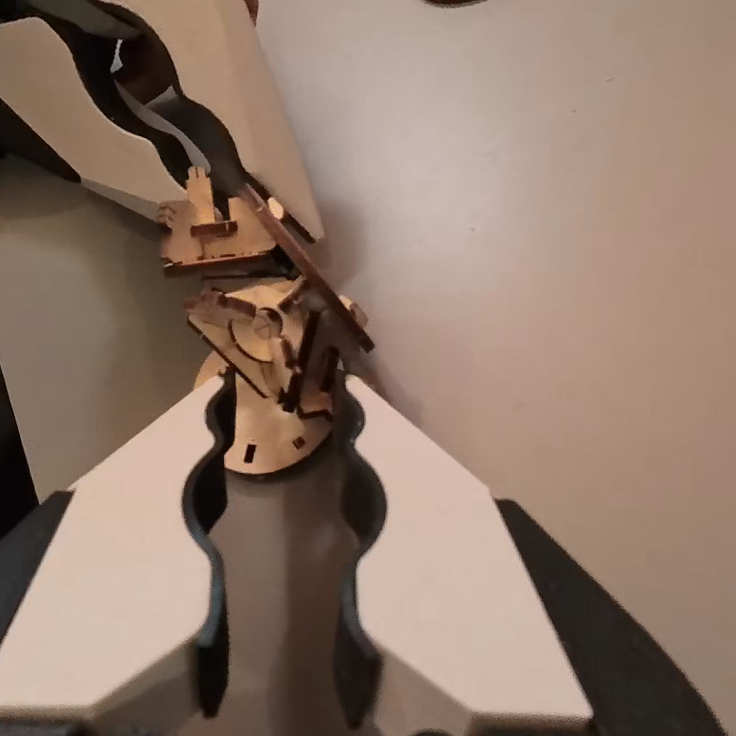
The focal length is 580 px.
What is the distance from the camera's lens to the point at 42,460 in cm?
20.6

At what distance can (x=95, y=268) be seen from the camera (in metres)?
0.243

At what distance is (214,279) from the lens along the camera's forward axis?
0.496 feet

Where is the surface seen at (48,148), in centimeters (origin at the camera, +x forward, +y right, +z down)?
(16.0, -9.2, -6.1)

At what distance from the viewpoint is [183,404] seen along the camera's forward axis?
0.112 m

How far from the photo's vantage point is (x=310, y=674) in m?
0.147

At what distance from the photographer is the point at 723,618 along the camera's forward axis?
5.15 inches

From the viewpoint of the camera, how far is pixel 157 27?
149 millimetres

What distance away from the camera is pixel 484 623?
0.072 m

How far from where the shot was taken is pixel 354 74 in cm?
24.0

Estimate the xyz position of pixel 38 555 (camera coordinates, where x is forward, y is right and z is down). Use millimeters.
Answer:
(74, -47, 27)

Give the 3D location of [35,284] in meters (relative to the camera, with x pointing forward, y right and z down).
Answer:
(0.251, -0.153, -0.037)

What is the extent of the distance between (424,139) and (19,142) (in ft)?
0.424
